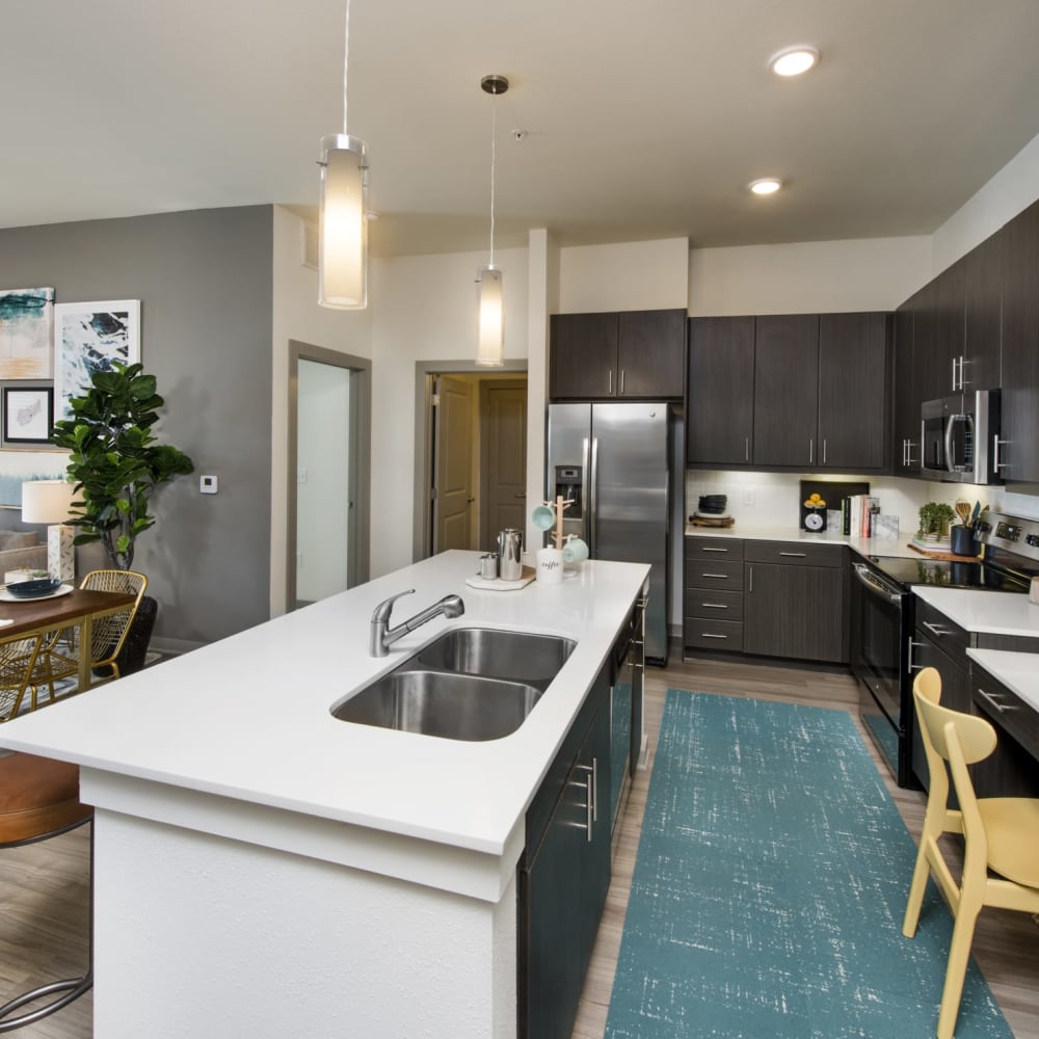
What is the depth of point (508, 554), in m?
2.63
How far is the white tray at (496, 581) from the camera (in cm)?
260.2
